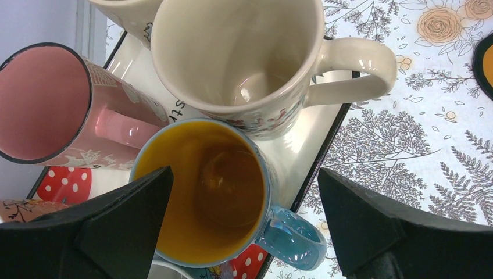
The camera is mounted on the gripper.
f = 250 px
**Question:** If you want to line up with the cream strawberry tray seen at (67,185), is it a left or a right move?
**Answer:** left

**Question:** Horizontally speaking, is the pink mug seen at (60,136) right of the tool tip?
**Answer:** no

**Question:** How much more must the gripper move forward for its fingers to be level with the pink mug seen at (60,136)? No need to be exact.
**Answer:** 6 cm

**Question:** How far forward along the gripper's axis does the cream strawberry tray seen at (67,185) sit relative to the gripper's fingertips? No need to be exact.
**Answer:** 6 cm

